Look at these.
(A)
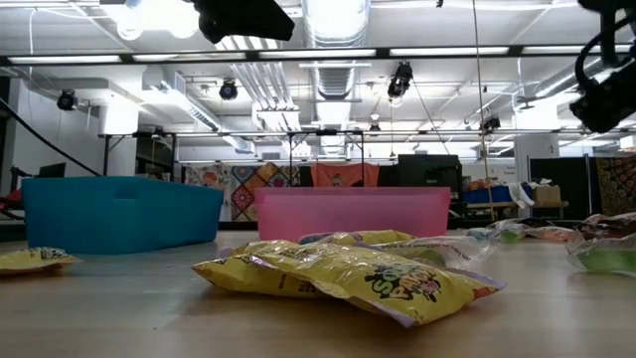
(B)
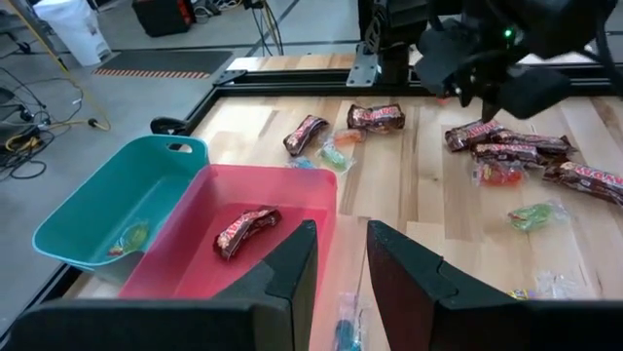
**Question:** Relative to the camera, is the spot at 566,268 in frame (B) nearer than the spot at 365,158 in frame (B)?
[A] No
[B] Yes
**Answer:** B

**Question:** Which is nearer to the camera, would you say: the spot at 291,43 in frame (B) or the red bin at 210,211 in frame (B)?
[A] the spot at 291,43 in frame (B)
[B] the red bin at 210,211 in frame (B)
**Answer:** B

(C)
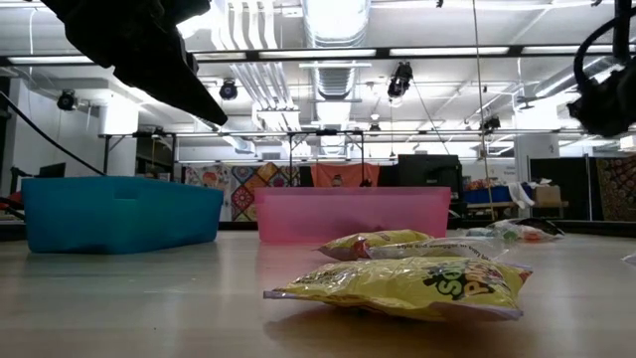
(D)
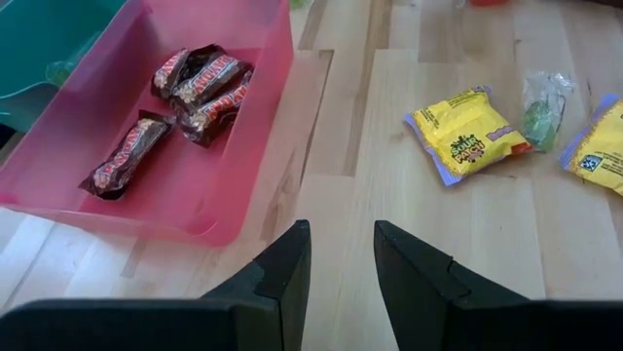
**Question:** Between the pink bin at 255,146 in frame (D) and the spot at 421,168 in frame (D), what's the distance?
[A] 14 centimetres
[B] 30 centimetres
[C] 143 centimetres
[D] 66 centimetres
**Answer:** A

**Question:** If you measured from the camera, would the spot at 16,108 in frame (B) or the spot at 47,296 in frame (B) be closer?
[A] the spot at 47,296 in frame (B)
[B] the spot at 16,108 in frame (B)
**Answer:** A

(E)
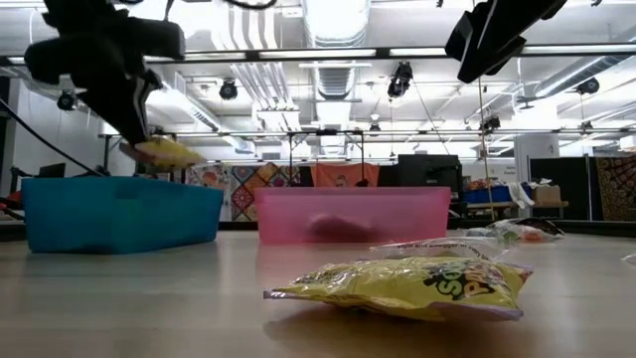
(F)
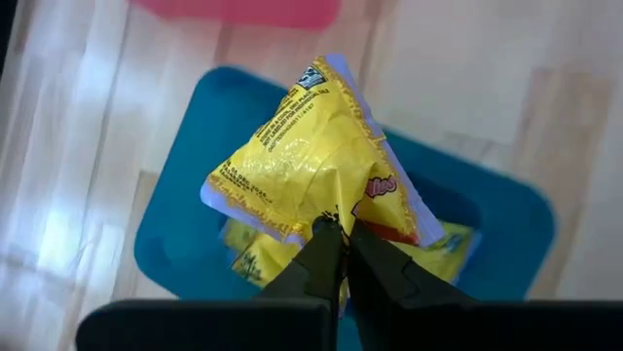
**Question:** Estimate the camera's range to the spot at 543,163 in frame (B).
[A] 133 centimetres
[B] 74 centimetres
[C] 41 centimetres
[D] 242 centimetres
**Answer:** C

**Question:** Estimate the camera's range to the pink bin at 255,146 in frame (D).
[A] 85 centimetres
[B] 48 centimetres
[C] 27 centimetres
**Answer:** C

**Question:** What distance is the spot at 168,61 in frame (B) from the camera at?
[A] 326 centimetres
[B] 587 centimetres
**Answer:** A

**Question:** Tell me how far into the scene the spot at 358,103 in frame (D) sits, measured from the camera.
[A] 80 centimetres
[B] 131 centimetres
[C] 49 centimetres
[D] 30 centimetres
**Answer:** D

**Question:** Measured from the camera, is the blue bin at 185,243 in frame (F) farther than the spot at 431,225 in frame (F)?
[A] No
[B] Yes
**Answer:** B

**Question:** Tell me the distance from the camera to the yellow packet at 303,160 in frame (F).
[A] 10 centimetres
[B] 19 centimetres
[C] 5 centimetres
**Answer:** A

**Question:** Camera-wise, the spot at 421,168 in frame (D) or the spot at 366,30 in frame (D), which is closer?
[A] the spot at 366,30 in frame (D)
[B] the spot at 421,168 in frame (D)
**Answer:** B

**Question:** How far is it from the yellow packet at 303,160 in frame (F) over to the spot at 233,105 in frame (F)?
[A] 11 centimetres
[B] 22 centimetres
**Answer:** A

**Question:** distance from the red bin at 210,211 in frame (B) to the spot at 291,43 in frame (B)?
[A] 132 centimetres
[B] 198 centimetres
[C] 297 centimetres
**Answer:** C

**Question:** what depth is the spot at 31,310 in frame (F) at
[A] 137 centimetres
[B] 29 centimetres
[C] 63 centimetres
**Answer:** B

